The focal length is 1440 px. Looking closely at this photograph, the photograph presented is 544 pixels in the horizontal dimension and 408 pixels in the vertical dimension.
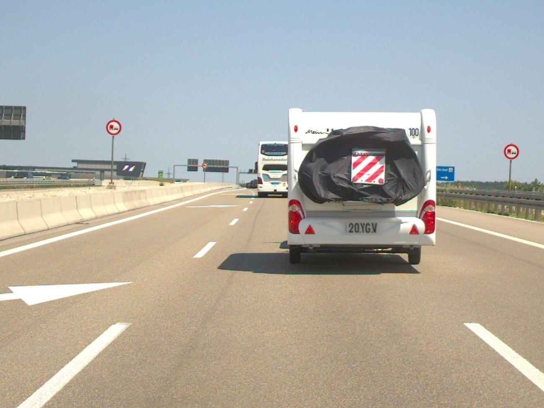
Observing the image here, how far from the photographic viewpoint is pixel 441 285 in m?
20.0

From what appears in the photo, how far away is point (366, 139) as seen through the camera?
20237mm

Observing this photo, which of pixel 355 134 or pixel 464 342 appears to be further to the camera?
pixel 355 134

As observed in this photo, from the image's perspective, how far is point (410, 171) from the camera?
66.3ft

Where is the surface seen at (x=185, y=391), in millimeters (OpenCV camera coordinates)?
(-606, 1298, 10096)

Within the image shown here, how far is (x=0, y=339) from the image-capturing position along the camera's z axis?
43.0 ft

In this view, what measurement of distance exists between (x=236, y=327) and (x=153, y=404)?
15.6 feet

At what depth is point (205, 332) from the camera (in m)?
13.8

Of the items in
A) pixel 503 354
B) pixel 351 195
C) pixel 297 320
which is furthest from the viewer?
pixel 351 195

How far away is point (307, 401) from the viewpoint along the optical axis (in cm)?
967

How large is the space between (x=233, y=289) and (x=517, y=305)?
3.90m

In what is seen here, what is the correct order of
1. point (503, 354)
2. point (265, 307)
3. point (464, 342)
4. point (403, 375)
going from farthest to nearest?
point (265, 307), point (464, 342), point (503, 354), point (403, 375)

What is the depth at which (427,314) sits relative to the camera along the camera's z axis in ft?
51.4

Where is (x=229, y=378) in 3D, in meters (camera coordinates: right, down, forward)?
(-0.31, 1.28, 10.66)

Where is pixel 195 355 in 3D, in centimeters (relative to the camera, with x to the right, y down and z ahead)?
(-64, 125, 1203)

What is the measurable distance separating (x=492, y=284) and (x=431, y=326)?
5936 mm

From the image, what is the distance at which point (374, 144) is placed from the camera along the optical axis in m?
20.3

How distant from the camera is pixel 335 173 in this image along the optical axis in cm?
2023

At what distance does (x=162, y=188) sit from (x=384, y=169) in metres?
52.2

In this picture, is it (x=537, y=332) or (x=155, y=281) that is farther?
(x=155, y=281)

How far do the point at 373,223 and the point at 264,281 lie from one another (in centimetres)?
179

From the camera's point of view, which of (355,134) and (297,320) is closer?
(297,320)

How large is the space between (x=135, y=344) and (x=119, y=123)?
54932mm
